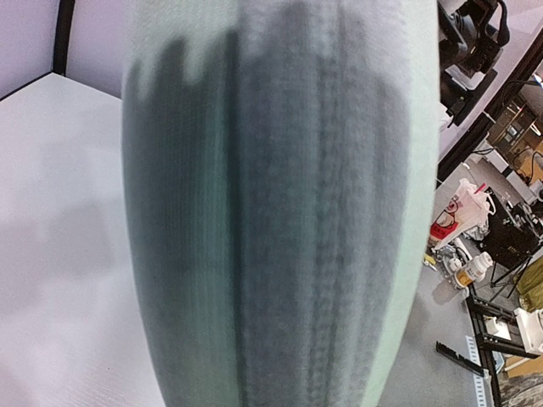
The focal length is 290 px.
Where along the depth axis is point (440, 377), counting from the camera?
Options: 416 mm | 681 mm
416 mm
From the camera, how far is point (81, 232)?
Options: 345 mm | 1394 mm | 693 mm | 2802 mm
345 mm
Guess how far point (404, 396) is from the lens.
Options: 725 mm | 366 mm | 185 mm
366 mm
Which of point (46, 334) or point (72, 290) is the shorter distance from the camera?
Options: point (46, 334) | point (72, 290)
point (46, 334)
How far is point (86, 362) from where the picture was taken?
Options: 245 mm | 155 mm | 387 mm
245 mm
what is distance of point (126, 327) to the camera
Options: 160 mm | 295 mm | 87 mm
295 mm
